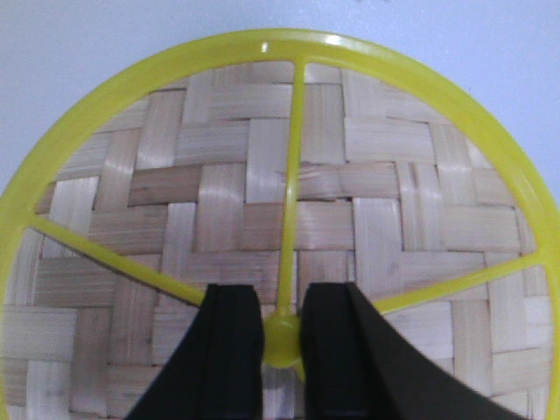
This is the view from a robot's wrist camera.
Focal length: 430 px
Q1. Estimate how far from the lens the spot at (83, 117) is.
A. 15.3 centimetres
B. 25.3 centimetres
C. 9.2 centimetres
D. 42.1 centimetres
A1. A

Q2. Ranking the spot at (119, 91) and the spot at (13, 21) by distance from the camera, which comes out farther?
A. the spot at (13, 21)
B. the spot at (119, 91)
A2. A

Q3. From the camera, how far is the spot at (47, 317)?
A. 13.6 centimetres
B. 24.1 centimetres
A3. A

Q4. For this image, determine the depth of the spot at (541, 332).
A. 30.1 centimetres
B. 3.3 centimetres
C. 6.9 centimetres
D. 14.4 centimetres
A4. D

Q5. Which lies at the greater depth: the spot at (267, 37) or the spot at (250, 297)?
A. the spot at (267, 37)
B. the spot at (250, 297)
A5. A

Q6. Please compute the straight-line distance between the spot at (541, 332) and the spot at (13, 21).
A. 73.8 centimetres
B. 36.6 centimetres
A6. B

